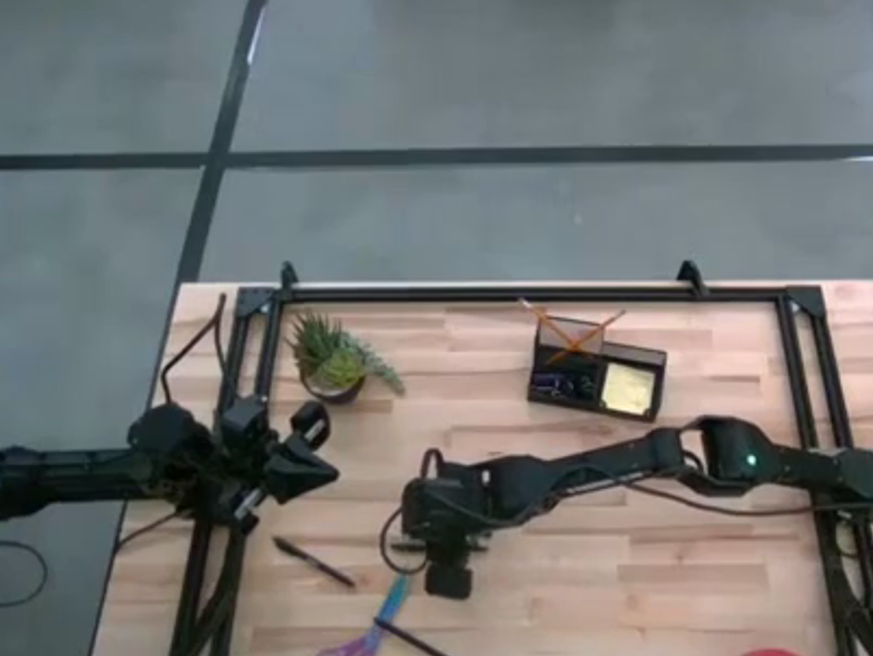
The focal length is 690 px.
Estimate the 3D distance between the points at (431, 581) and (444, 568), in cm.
2.4
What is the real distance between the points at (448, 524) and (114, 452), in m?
0.426
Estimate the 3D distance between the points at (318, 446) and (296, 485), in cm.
8.8
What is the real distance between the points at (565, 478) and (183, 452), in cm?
43.6
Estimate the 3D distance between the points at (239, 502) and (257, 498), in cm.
2.1
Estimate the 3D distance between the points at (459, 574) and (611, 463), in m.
0.284
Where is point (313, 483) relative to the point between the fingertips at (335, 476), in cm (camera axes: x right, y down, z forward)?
-2.6, 0.8, 0.4
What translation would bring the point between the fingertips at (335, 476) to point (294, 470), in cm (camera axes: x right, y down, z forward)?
-4.7, -0.8, -0.1
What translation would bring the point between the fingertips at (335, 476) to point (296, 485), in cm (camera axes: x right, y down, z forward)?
-4.9, 1.2, 1.3
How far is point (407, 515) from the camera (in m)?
0.843
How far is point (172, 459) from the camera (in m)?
0.788
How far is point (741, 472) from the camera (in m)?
0.752
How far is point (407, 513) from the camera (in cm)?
84.4
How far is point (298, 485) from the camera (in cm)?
80.5
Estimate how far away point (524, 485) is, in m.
0.803
